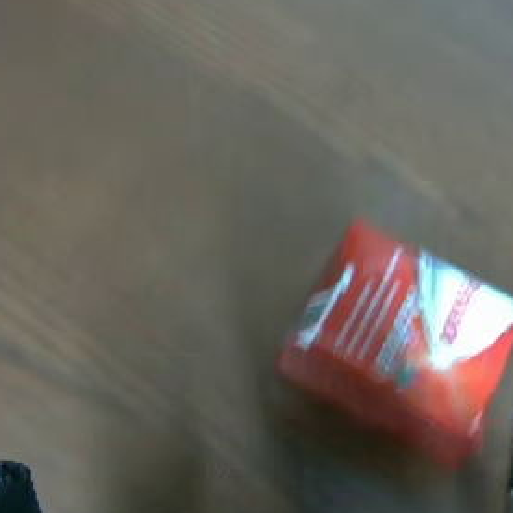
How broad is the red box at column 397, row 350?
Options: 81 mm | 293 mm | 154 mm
81 mm
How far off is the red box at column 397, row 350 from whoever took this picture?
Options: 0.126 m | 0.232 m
0.232 m
